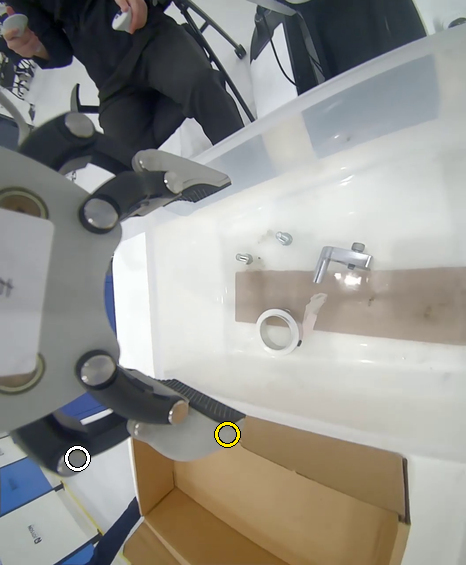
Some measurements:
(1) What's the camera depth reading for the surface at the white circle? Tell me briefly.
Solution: 6.2 cm, roughly.
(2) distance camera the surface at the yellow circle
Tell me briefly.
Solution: Approximately 9.1 cm.
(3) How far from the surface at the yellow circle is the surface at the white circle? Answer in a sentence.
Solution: I get 5.5 cm.
